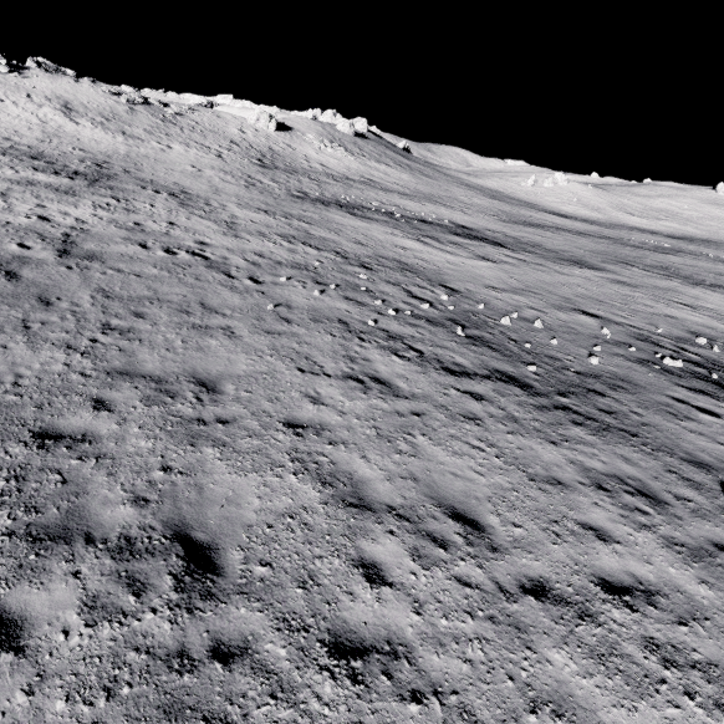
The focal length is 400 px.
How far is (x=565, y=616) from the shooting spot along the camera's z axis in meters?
5.32

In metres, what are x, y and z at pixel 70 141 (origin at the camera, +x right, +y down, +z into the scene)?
(-23.70, -17.89, 32.45)

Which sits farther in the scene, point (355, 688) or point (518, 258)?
point (518, 258)

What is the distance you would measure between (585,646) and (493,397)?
19.3 ft

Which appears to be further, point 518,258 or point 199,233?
point 518,258

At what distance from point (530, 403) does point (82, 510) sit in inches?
378

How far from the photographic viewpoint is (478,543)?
6.13m

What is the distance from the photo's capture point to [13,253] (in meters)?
12.9

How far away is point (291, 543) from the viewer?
555 cm

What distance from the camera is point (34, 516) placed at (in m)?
5.15

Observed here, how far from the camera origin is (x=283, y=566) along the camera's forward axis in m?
5.22

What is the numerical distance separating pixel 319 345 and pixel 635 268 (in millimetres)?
31688

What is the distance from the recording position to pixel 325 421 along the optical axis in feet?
26.7

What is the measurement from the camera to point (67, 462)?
6.07 m

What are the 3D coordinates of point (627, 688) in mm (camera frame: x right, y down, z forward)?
(3152, 3881, 4663)

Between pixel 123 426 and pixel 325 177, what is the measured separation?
44.1 metres

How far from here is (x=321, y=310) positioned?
13.3 m

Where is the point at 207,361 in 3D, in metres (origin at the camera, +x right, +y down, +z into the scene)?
(-3.67, -0.01, 9.35)

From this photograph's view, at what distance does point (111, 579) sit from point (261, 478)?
2.40 metres

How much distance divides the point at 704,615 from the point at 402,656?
4614 mm

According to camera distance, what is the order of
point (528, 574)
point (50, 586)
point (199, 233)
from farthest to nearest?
point (199, 233), point (528, 574), point (50, 586)

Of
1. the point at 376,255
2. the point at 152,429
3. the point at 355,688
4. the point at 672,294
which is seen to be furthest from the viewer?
the point at 672,294

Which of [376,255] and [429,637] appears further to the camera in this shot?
[376,255]
